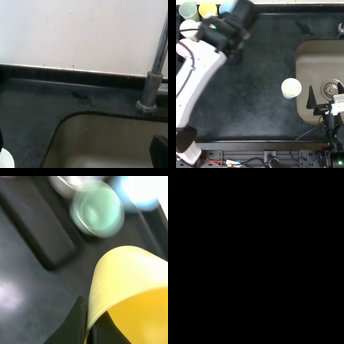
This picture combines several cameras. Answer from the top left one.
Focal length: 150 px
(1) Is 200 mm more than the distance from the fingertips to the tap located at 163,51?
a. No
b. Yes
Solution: a. No
